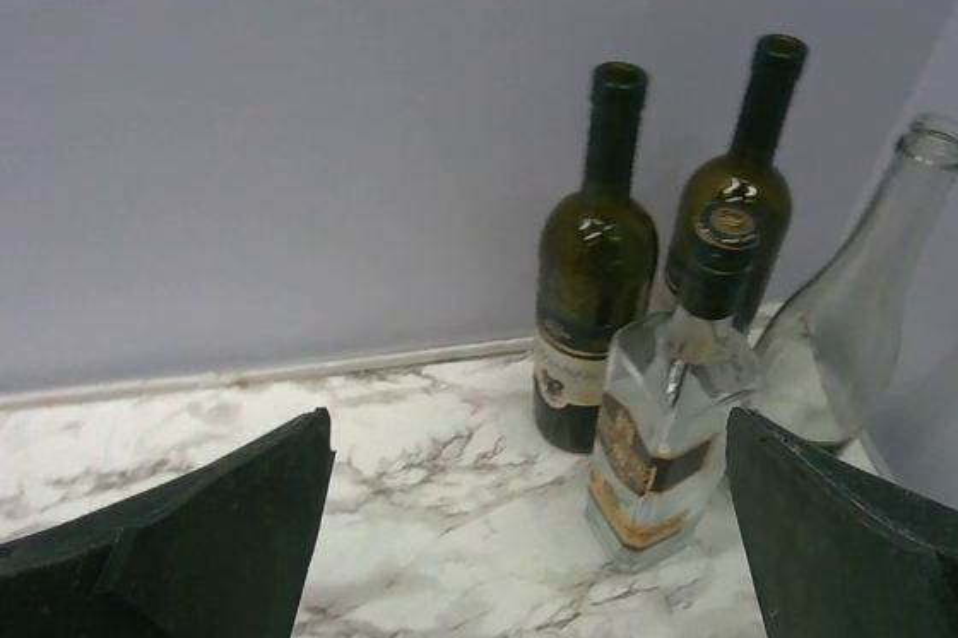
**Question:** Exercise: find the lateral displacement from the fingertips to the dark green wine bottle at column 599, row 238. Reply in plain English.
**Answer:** 3.4 centimetres to the right to line up with the dark green wine bottle at column 599, row 238.

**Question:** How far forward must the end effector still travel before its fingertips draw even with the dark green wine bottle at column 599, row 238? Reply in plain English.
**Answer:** 21.4 centimetres ahead.

